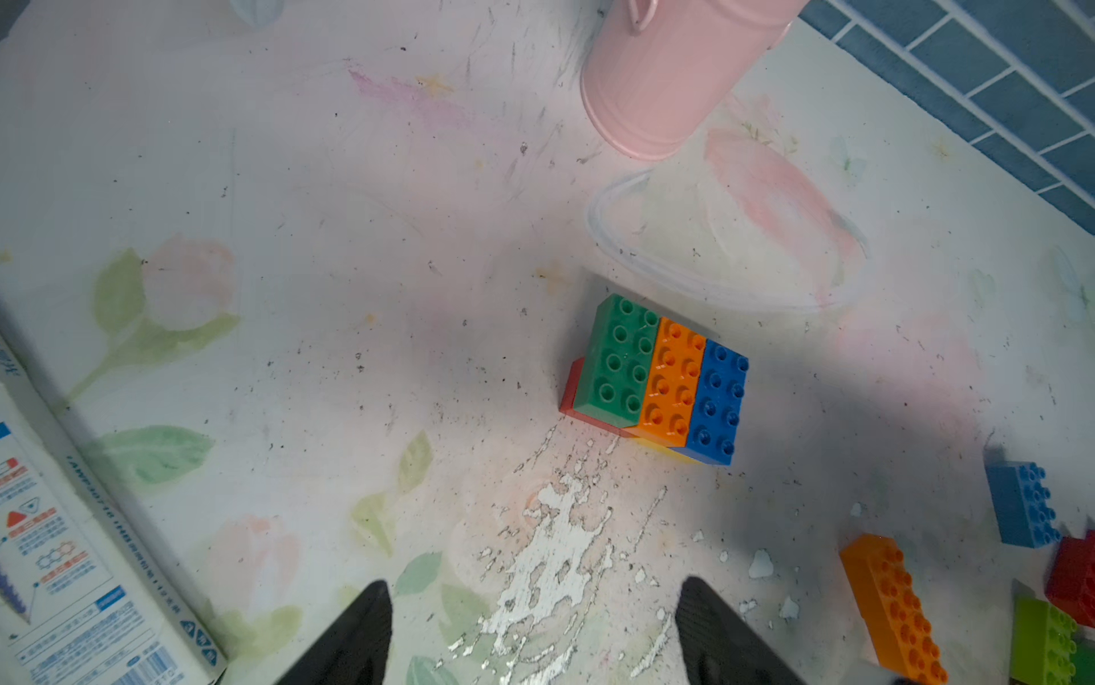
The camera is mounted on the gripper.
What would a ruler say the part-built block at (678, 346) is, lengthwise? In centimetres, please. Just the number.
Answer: 6.6
